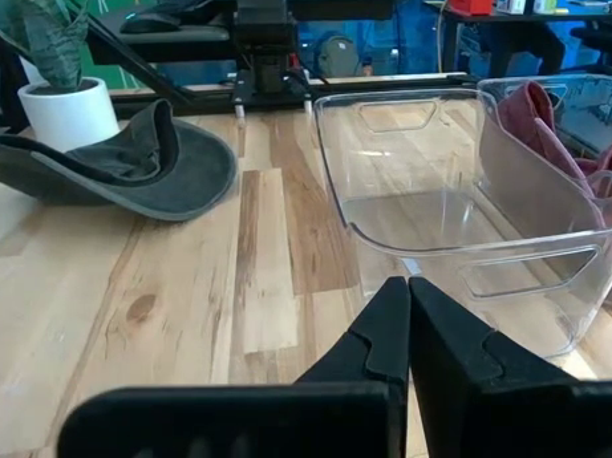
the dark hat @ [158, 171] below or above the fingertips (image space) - Above.
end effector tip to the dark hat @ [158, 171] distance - 0.435 metres.
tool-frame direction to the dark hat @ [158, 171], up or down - Down.
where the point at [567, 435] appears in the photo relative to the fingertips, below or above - Below.
